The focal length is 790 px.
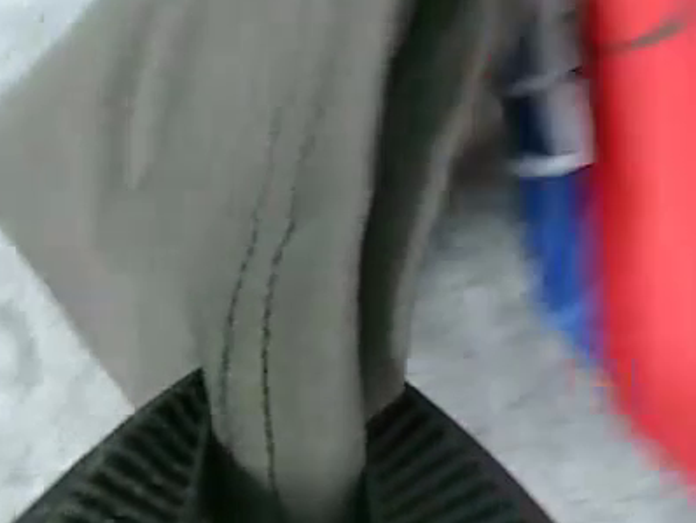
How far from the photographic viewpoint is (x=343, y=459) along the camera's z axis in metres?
0.110

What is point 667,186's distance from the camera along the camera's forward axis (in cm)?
16.1

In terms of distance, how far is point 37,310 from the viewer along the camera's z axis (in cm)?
25.7

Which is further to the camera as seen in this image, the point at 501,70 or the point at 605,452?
the point at 605,452

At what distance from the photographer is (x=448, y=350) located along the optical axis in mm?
242

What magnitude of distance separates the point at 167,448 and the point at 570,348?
158mm

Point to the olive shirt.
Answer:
[266, 189]

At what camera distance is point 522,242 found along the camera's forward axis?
0.230 m

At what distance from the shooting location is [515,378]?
0.242 metres

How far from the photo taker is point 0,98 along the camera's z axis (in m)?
0.226

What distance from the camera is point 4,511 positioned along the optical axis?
278 mm

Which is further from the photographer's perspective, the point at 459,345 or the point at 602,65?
the point at 459,345

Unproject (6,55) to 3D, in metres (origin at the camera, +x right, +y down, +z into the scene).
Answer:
(-0.102, -0.061, 0.237)

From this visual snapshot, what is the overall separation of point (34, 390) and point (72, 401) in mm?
14

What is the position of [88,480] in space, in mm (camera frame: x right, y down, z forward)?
(-32, 27, 98)

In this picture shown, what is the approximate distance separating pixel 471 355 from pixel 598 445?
1.89 inches

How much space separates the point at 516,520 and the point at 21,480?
229 mm
